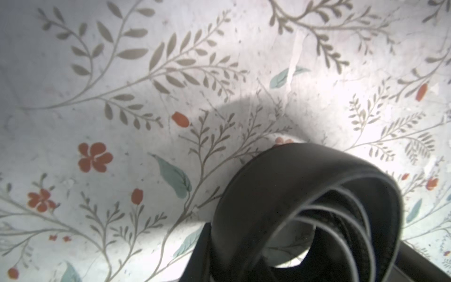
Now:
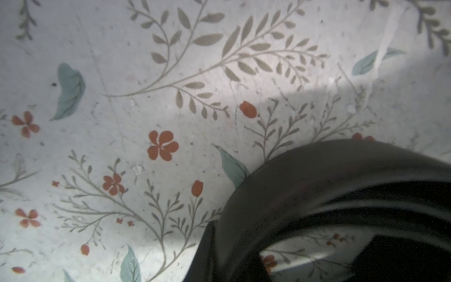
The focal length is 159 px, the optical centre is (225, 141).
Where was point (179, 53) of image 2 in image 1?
[103, 65]
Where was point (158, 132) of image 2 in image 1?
[89, 144]
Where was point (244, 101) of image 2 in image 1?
[176, 112]
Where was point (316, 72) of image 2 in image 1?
[239, 86]
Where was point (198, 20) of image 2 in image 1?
[121, 34]
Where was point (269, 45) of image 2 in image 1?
[194, 61]
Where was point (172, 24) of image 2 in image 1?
[93, 37]
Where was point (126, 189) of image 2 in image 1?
[57, 204]
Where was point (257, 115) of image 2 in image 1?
[190, 124]
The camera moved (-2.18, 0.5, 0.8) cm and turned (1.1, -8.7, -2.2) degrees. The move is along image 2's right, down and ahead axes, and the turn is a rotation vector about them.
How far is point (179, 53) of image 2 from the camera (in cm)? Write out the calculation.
Same point in image 1: (103, 65)
Lens distortion: small, but non-square pixels can throw off triangulation
Depth by eye ≈ 7.2 cm
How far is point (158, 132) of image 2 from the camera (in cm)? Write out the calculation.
Same point in image 1: (89, 144)
Lens distortion: small
Without the rotation = (89, 144) rotated by (-1.1, 8.7, 2.2) degrees = (126, 142)
Shift in x = 126 - 158 = -32 px
Pixels from centre = 126 - 225 = -99 px
Depth = (focal length × move right - pixels from centre × move ahead) / shift = (159 × (-2.18) - (-99) × 0.8) / (-32) = (-346.62 - (-79.2)) / (-32) = -267.42 / (-32) = 8.4 cm
